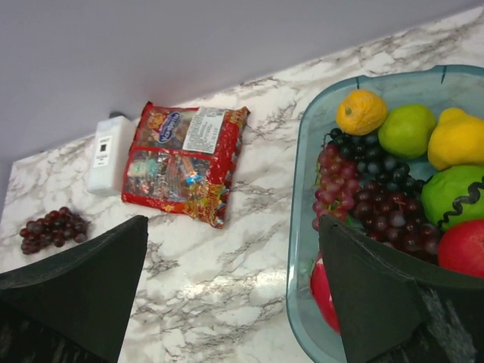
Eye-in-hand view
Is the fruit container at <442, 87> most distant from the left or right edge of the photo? Left.
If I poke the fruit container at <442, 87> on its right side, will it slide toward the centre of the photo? Yes.
